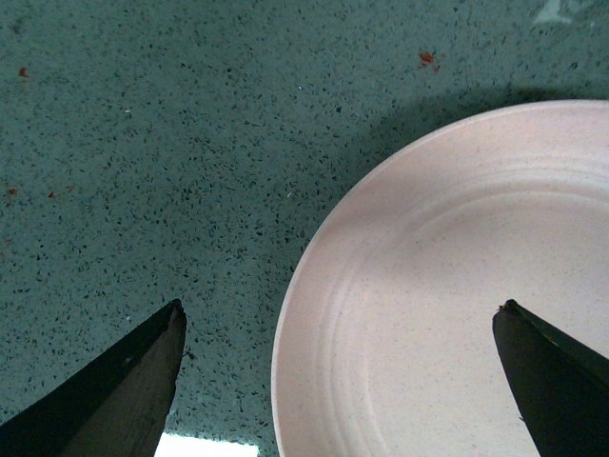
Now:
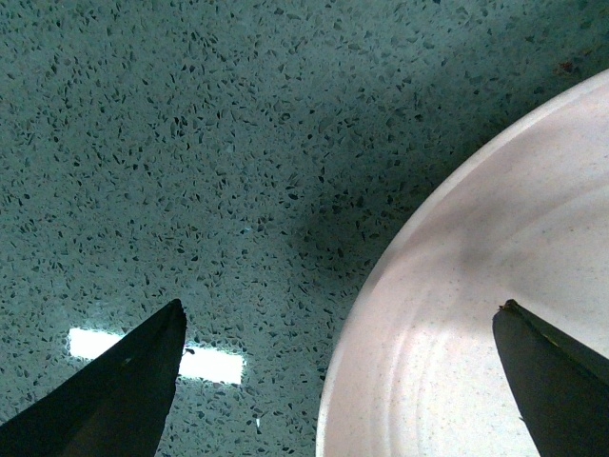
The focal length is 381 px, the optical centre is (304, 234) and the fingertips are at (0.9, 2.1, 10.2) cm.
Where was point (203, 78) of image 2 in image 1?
[201, 164]
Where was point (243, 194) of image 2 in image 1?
[227, 234]
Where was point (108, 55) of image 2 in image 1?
[143, 154]
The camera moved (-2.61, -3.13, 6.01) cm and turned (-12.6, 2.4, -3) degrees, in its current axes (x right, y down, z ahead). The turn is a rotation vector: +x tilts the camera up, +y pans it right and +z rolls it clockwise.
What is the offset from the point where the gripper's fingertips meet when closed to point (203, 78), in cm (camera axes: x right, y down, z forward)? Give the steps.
In image 1: (201, 164)
Lens distortion: small
Corrected for the turn = (201, 164) rotated by (12.6, -2.4, 3) degrees = (182, 64)
Disparity in x = 182 − 203 = -21 px
Pixels from centre = 182 − 304 = -122 px
Depth = (focal length × move right − pixels from centre × move ahead) ÷ disparity = (381 × (-2.61) − (-122) × 6.01) ÷ (-21) = (-994.41 − (-733.22)) ÷ (-21) = -261.19 ÷ (-21) = 12.4 cm
Right of the camera = (x − centre x) × depth ÷ focal length = (203 − 304) × 12.4 ÷ 381 = -3.3 cm
Down from the camera = (y − centre y) × depth ÷ focal length = (78 − 234) × 12.4 ÷ 381 = -5.1 cm
Offset = (right, down, depth) − fingertips = (-3.3, -5.1, 12.4) − (0.9, 2.1, 10.2) = (-4.2, -7.2, 2.2) cm
Between the fingers? no
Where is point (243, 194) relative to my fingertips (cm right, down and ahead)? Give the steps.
In image 1: (227, 234)
Lens distortion: small
Corrected for the turn = (227, 234) rotated by (12.6, -2.4, 3) degrees = (210, 144)
Disparity in y = 144 − 194 = -50 px
Pixels from centre = 144 − 234 = -90 px
Depth = (focal length × move down − pixels from centre × move ahead) ÷ disparity = (381 × (-3.13) − (-90) × 6.01) ÷ (-50) = (-1192.53 − (-540.9)) ÷ (-50) = -651.63 ÷ (-50) = 13.0 cm
Right of the camera = (x − centre x) × depth ÷ focal length = (243 − 304) × 13.0 ÷ 381 = -2.1 cm
Down from the camera = (y − centre y) × depth ÷ focal length = (194 − 234) × 13.0 ÷ 381 = -1.4 cm
Offset = (right, down, depth) − fingertips = (-2.1, -1.4, 13.0) − (0.9, 2.1, 10.2) = (-3.0, -3.5, 2.8) cm
Between the fingers? no
